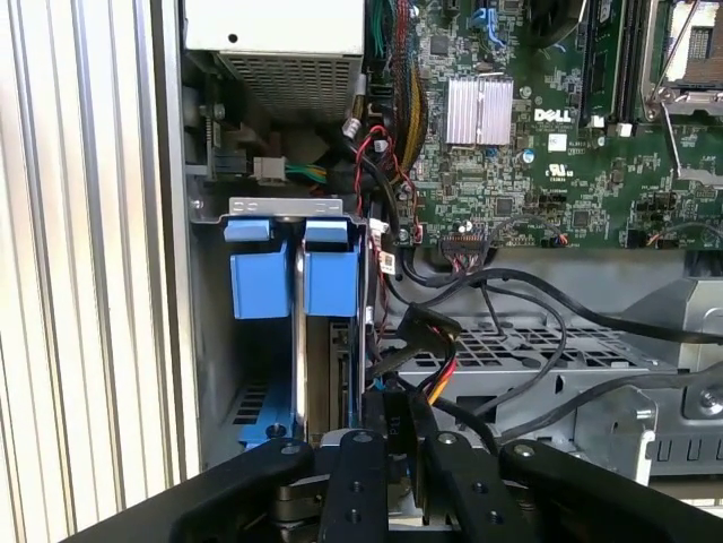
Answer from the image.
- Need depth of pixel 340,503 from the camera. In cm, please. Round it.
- approx. 8 centimeters
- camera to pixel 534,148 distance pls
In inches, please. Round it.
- approx. 12 inches
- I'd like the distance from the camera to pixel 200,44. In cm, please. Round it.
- approx. 15 centimeters
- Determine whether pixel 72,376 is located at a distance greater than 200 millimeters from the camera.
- yes
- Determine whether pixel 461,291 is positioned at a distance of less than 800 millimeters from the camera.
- yes
